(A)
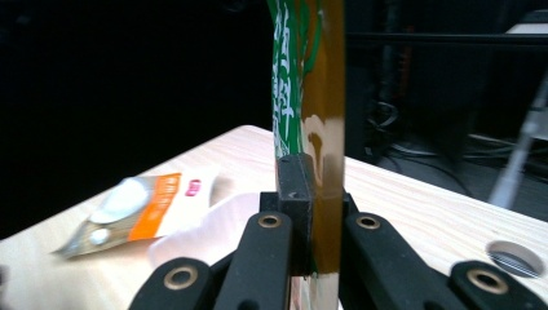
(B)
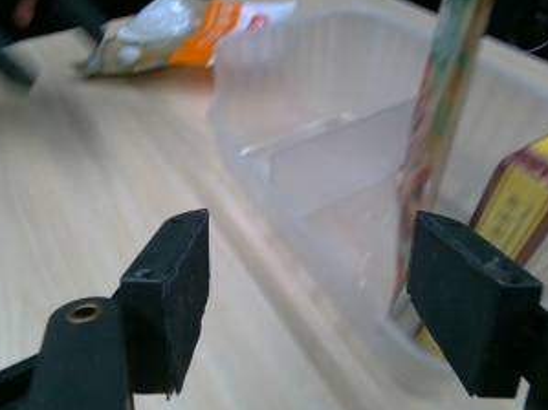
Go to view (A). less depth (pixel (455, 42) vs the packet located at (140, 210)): the packet located at (140, 210)
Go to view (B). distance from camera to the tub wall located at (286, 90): 31.5 cm
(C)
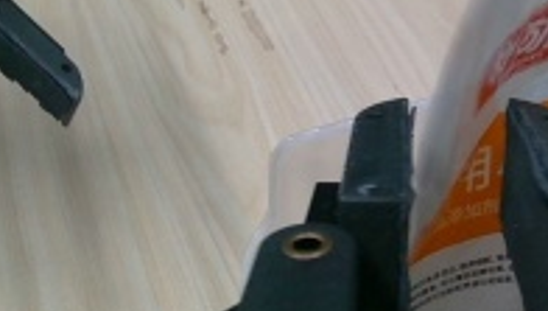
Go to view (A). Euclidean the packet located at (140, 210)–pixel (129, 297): 12.3 cm
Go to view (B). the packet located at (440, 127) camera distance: 15.7 cm
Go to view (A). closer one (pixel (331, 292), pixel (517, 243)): pixel (331, 292)
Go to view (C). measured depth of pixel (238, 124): 33.5 cm
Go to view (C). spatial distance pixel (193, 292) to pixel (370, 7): 21.4 cm
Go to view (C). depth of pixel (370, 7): 39.1 cm
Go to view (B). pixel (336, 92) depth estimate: 33.5 cm
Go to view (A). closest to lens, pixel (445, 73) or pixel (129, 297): pixel (129, 297)
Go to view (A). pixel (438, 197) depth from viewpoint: 40.6 cm
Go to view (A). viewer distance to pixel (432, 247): 33.4 cm
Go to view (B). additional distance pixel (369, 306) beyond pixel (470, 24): 3.7 cm
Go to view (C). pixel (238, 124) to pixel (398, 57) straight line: 10.6 cm
